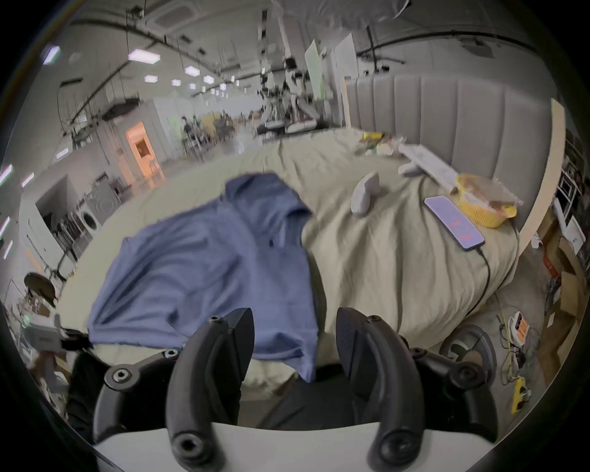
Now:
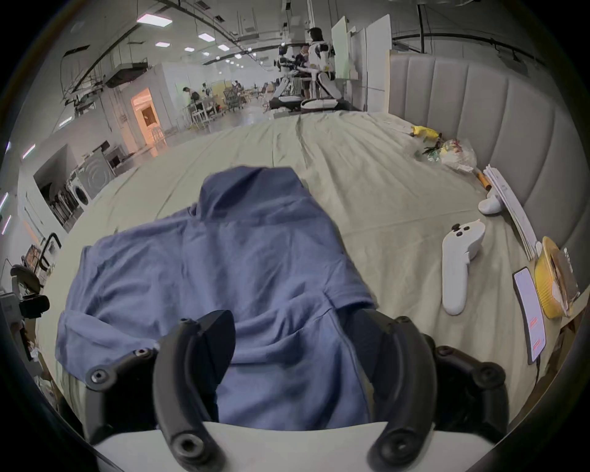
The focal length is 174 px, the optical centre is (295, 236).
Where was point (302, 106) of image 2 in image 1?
[286, 129]
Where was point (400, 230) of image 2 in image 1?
[331, 190]
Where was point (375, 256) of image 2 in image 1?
[315, 200]
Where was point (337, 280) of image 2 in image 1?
[294, 207]
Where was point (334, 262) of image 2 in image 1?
[294, 203]
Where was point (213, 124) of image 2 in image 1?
[206, 153]
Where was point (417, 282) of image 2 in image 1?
[336, 206]
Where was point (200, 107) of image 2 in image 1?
[193, 137]
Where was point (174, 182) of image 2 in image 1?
[199, 191]
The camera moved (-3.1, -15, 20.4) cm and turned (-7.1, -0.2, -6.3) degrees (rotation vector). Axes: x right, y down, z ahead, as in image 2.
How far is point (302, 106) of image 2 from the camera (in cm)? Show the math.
In image 1: (286, 129)
Lens distortion: too large to triangulate
Depth by eye ≈ 215.3 cm
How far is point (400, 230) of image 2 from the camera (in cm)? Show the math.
In image 1: (331, 190)
Lens distortion: too large to triangulate
Depth by eye ≈ 20.2 cm
